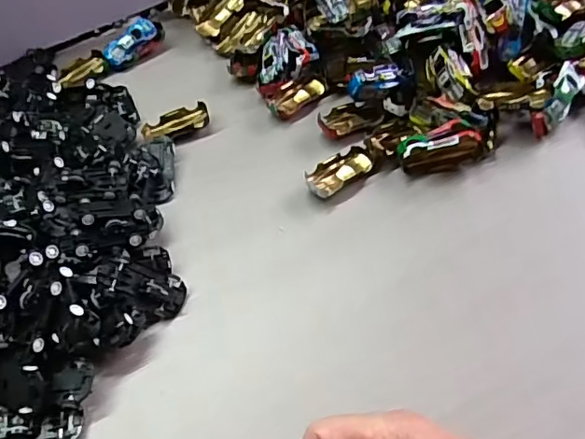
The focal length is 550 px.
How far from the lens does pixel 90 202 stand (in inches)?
16.81

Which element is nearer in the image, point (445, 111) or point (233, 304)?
point (233, 304)

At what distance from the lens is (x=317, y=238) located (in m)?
0.435

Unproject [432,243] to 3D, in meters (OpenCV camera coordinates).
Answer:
(0.105, 0.018, 0.421)

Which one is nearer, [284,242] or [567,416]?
[567,416]

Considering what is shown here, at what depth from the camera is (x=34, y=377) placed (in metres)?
0.351

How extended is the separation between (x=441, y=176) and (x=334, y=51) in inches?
7.16

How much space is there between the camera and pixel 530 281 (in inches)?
15.84

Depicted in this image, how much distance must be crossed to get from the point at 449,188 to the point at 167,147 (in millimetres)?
243

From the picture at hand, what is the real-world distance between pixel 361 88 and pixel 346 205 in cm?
11.1

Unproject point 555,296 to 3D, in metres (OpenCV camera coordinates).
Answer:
(0.185, 0.054, 0.396)

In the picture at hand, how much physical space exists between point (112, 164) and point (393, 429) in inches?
12.29

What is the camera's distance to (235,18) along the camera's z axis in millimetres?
589

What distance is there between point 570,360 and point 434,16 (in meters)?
0.301

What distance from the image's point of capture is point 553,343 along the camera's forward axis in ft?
1.222

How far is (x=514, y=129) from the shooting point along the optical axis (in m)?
0.477

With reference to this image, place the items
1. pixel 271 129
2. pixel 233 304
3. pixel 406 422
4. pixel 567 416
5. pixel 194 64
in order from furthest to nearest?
pixel 194 64 → pixel 271 129 → pixel 233 304 → pixel 567 416 → pixel 406 422

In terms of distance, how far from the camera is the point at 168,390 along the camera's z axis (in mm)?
368

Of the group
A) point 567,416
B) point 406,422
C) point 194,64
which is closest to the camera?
point 406,422

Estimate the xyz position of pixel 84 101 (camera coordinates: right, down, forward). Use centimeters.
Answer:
(-20.4, -11.5, 53.1)

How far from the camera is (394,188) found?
45.6 cm

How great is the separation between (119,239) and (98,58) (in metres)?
0.262

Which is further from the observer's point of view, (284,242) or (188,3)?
(188,3)
